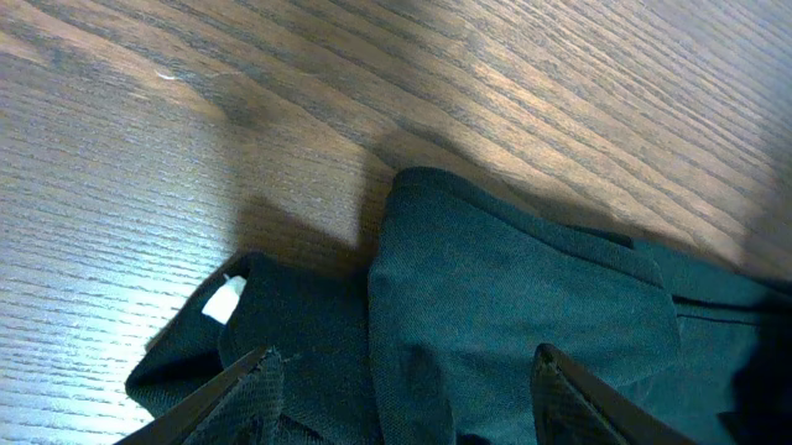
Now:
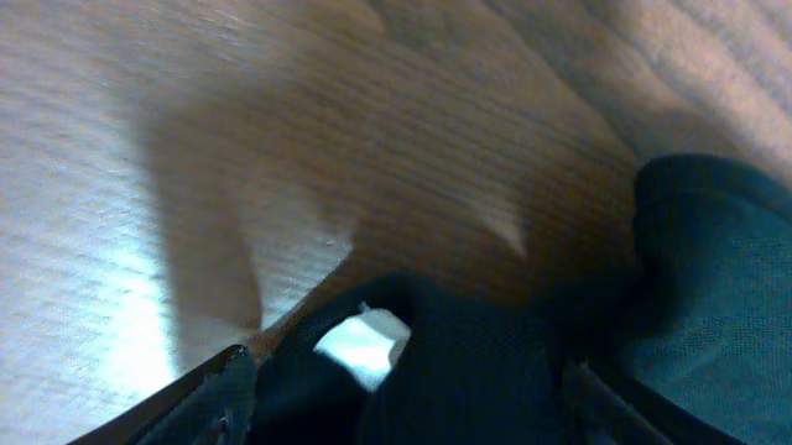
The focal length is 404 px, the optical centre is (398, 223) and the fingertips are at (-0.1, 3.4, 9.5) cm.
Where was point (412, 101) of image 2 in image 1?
[250, 156]
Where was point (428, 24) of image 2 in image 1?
[252, 112]
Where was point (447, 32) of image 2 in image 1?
[265, 116]
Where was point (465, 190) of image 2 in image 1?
[292, 205]
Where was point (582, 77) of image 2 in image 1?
[355, 132]
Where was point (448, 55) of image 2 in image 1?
[268, 128]
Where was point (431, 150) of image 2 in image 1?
[266, 183]
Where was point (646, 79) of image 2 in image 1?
[396, 130]
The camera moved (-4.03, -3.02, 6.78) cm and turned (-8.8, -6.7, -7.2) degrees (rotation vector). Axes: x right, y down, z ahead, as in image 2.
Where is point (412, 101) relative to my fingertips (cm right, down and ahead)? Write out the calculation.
In image 1: (250, 156)
Lens distortion: small
Corrected for the turn = (250, 156) rotated by (8.8, 6.7, 7.2) degrees = (310, 78)
Parallax in x = 310 - 412 = -102 px
Pixels from centre = 310 - 398 = -88 px
Depth = (focal length · move right - pixels from centre · move ahead) / parallax = (404 · (-4.03) - (-88) · 6.78) / (-102) = (-1628.12 - (-596.64)) / (-102) = -1031.48 / (-102) = 10.1 cm
Right of the camera = (x - centre x) · depth / focal length = (412 - 398) · 10.1 / 404 = 0.4 cm
Down from the camera = (y - centre y) · depth / focal length = (101 - 223) · 10.1 / 404 = -3.1 cm
Offset = (right, down, depth) - fingertips = (0.4, -3.1, 10.1) - (-0.1, 3.4, 9.5) = (0.5, -6.5, 0.6) cm
Between the fingers? no
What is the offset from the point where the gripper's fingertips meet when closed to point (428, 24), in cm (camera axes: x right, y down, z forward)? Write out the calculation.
In image 1: (252, 112)
Lens distortion: small
Corrected for the turn = (252, 112) rotated by (8.8, 6.7, 7.2) degrees = (316, 32)
Parallax in x = 316 - 428 = -112 px
Pixels from centre = 316 - 398 = -82 px
Depth = (focal length · move right - pixels from centre · move ahead) / parallax = (404 · (-4.03) - (-82) · 6.78) / (-112) = (-1628.12 - (-555.96)) / (-112) = -1072.16 / (-112) = 9.6 cm
Right of the camera = (x - centre x) · depth / focal length = (428 - 398) · 9.6 / 404 = 0.7 cm
Down from the camera = (y - centre y) · depth / focal length = (24 - 223) · 9.6 / 404 = -4.7 cm
Offset = (right, down, depth) - fingertips = (0.7, -4.7, 9.6) - (-0.1, 3.4, 9.5) = (0.8, -8.1, 0.1) cm
Between the fingers? no
